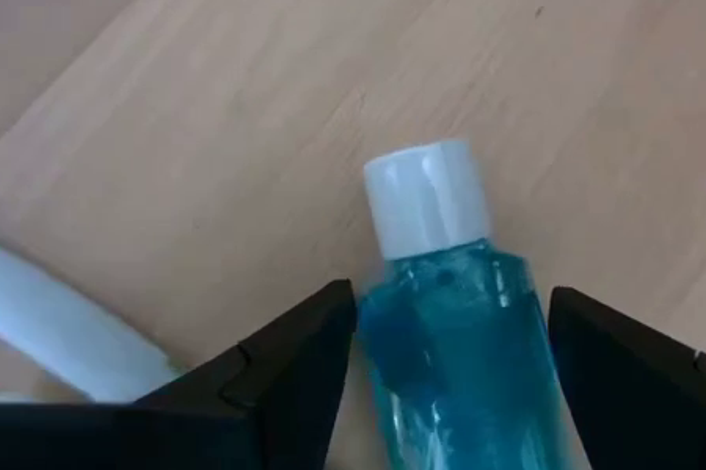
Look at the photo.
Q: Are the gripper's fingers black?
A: Yes, the gripper's fingers are black.
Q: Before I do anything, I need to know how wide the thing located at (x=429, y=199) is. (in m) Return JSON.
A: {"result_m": 0.022}
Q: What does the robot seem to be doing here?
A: It seems to be grasping a small bottle of blue-green liquid, either to pick it up or put it down.
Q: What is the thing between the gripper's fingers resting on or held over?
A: It is on or just above a light wooden surface.
